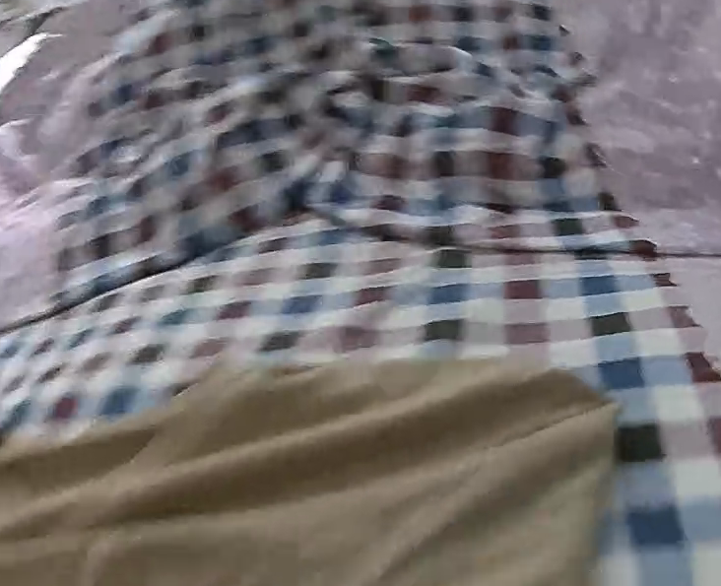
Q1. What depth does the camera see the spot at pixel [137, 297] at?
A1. about 50.1 cm

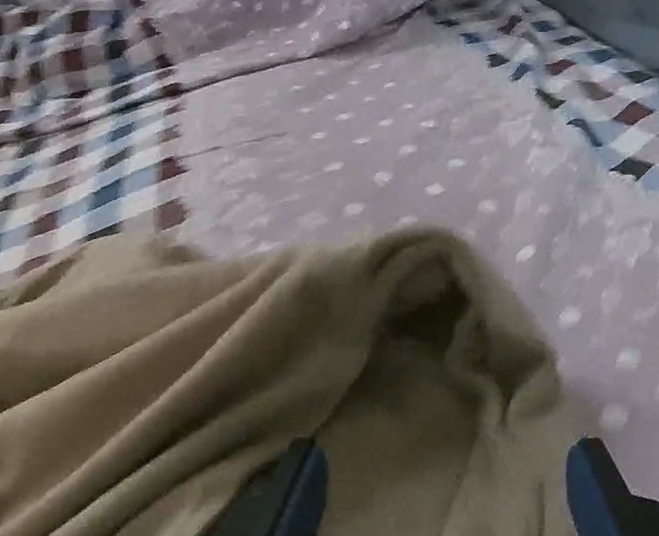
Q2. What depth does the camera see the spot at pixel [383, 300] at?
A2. about 15.8 cm

